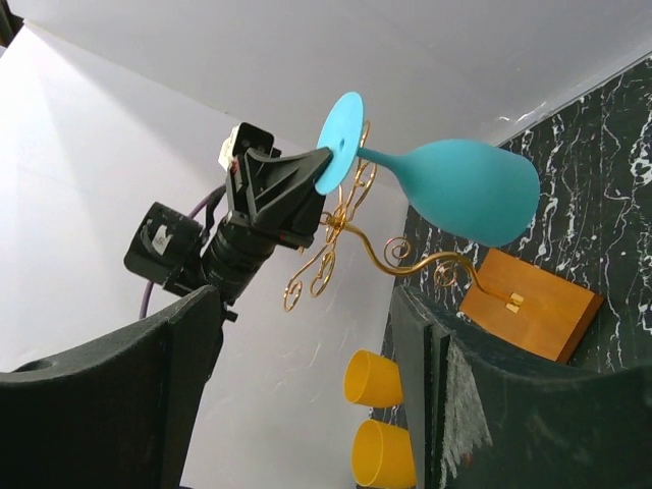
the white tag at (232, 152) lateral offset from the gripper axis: Left by 8.2 centimeters.
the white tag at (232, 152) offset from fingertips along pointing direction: 25.2 centimeters.
